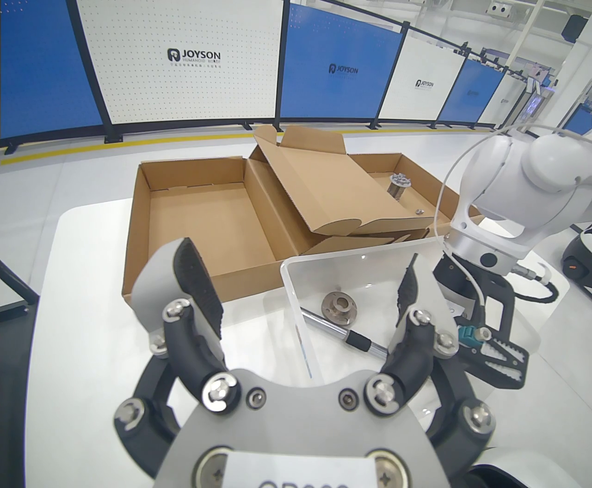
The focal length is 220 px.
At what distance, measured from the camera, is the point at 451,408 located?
2.65 inches

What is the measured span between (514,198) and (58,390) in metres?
0.561

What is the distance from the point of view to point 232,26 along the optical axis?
4.650 ft

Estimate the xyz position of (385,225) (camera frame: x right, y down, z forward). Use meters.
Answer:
(0.149, -0.032, 0.351)

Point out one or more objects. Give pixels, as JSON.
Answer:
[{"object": "clear tray", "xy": [296, 305]}]

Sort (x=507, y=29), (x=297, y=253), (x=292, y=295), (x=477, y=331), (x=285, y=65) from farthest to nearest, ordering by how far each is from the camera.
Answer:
(x=507, y=29) > (x=285, y=65) > (x=297, y=253) > (x=292, y=295) > (x=477, y=331)

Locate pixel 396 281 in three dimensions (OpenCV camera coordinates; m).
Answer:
(0.199, 0.068, 0.420)

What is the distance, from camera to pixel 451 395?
0.068 meters

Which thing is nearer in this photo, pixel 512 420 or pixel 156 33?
pixel 512 420

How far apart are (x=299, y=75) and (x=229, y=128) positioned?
776 mm

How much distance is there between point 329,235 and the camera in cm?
32.9

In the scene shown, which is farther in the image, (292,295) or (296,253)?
(296,253)

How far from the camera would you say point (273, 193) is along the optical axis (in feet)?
1.437

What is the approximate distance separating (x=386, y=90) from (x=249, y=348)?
2.925 m

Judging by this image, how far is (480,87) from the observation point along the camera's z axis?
9.407 feet

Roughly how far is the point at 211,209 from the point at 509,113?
5537 mm

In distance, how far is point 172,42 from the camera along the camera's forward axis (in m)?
1.359

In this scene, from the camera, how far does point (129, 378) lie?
0.265 meters
